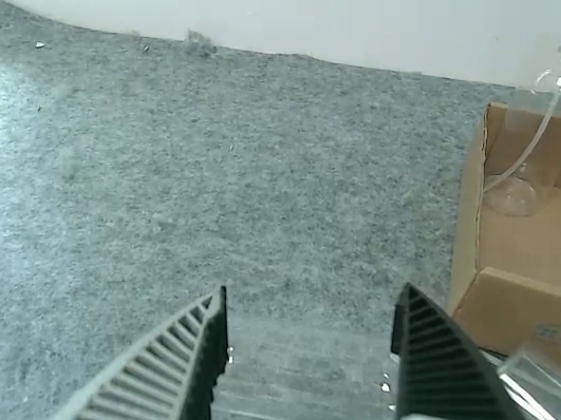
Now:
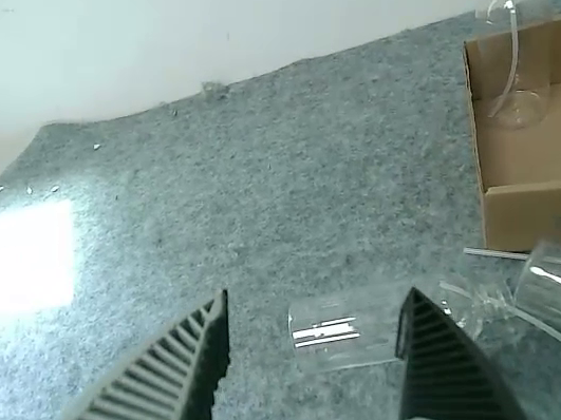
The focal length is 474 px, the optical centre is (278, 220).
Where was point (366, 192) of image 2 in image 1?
[330, 217]
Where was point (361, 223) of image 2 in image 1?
[314, 249]
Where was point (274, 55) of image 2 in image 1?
[278, 37]
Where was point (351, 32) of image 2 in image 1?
[365, 50]
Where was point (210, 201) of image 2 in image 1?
[151, 157]
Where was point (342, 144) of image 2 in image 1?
[320, 157]
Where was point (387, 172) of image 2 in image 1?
[359, 205]
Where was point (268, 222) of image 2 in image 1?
[210, 207]
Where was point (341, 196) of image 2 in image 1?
[301, 211]
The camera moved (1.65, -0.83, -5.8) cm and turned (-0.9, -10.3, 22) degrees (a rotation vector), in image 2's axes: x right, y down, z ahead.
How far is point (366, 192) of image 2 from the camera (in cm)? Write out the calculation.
Same point in image 1: (330, 217)
Lens distortion: small
Without the rotation = (330, 217) rotated by (0.9, 10.3, -22) degrees = (410, 173)
Parallax in x = 410 - 366 = 44 px
Pixels from centre = 410 - 278 = 132 px
Depth = (focal length * move right - pixels from centre * move ahead) / parallax = (474 * 1.65 - 132 * (-5.8)) / 44 = (782.1 - (-765.6)) / 44 = 1547.7 / 44 = 35.2 cm
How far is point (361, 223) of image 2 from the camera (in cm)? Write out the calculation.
Same point in image 1: (314, 249)
Lens distortion: small
Without the rotation = (314, 249) rotated by (0.9, 10.3, -22) degrees = (407, 210)
Parallax in x = 407 - 361 = 46 px
Pixels from centre = 407 - 278 = 129 px
Depth = (focal length * move right - pixels from centre * move ahead) / parallax = (474 * 1.65 - 129 * (-5.8)) / 46 = (782.1 - (-748.2)) / 46 = 1530.3 / 46 = 33.3 cm
